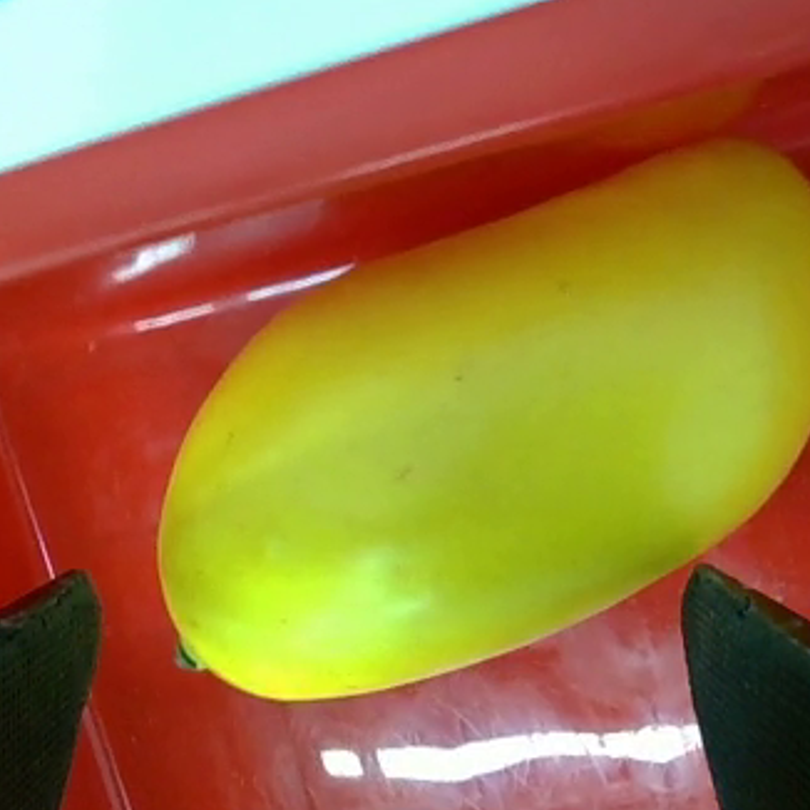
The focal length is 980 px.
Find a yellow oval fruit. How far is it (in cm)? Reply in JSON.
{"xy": [513, 421], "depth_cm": 12.9}
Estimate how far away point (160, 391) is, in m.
0.201
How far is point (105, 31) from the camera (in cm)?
19.3
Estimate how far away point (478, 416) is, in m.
0.130
